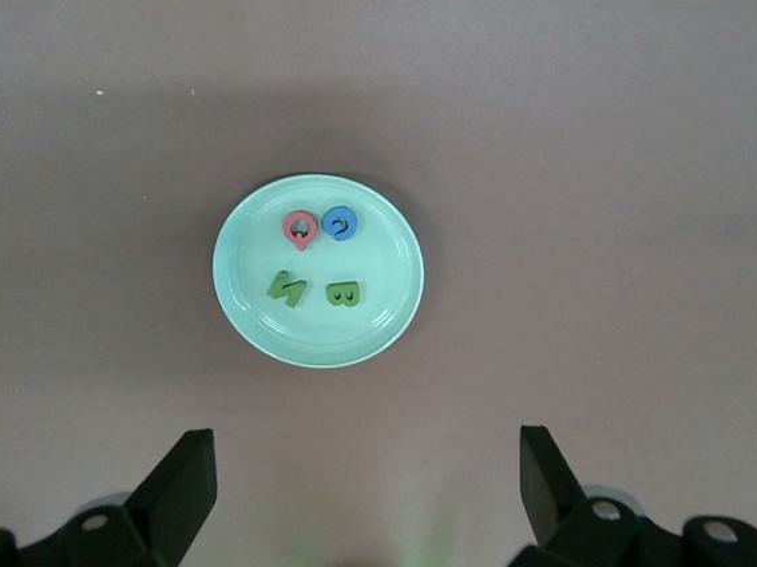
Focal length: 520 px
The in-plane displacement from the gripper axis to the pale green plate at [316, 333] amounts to 7.3 centimetres left and 6.9 centimetres down.
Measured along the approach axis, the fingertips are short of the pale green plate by 36.0 centimetres.
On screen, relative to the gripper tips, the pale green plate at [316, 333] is higher.
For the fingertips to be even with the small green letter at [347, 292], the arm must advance 35.1 centimetres.
